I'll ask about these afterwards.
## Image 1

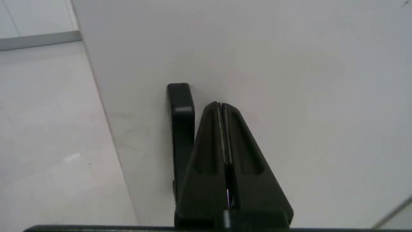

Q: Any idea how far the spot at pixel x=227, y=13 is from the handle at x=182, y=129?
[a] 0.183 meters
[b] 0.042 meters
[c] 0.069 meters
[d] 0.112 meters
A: c
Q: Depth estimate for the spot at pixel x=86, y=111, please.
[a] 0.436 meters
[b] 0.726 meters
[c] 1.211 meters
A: c
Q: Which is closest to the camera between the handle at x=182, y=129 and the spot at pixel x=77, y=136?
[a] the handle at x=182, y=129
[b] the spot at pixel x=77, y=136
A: a
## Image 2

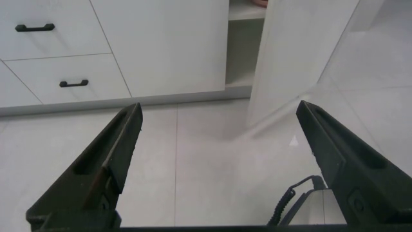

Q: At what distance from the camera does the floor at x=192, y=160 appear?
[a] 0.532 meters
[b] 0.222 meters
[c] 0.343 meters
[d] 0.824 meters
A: d
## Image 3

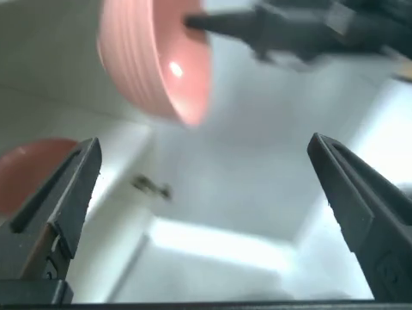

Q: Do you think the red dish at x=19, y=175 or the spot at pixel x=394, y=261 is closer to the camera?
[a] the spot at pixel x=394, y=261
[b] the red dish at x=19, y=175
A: a
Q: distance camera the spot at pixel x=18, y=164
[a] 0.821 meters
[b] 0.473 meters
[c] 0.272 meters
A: b
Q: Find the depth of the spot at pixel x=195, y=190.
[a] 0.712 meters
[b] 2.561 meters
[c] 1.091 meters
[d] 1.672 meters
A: a
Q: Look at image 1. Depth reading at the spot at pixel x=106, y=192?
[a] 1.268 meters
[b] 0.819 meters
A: b
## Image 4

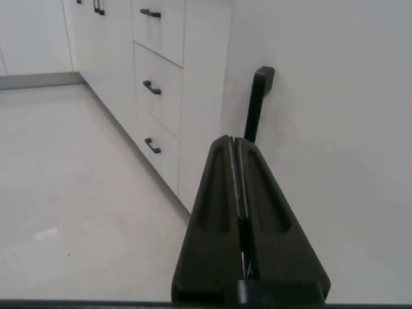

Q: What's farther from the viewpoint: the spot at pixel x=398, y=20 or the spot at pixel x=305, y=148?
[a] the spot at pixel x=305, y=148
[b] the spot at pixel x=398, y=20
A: a
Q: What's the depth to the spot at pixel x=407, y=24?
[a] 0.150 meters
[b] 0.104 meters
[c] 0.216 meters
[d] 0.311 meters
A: d
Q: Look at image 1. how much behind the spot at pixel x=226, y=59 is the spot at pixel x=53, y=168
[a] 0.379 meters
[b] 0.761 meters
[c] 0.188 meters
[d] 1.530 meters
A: b
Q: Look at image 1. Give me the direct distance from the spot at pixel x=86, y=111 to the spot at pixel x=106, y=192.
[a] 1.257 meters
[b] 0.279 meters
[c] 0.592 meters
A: c
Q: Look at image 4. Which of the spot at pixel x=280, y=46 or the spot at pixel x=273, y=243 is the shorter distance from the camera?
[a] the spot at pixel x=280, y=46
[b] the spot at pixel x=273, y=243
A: b
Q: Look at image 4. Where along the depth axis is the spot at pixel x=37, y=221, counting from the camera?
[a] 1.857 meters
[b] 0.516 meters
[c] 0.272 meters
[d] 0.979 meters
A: d
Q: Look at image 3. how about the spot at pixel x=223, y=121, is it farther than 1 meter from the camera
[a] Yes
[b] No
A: b
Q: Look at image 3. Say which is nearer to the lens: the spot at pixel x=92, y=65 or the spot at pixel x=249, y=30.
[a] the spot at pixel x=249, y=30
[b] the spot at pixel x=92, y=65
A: a
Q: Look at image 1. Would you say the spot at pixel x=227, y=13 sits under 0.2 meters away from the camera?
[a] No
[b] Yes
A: b
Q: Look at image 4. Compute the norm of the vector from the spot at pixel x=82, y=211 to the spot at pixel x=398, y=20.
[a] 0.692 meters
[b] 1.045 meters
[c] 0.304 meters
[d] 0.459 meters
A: b
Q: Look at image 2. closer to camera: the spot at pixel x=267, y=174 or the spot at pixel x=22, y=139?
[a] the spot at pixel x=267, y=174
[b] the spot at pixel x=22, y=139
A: a
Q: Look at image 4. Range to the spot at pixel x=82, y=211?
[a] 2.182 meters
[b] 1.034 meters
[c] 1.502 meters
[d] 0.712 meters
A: b
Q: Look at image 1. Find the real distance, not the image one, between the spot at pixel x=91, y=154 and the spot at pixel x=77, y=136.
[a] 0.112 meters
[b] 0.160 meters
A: b
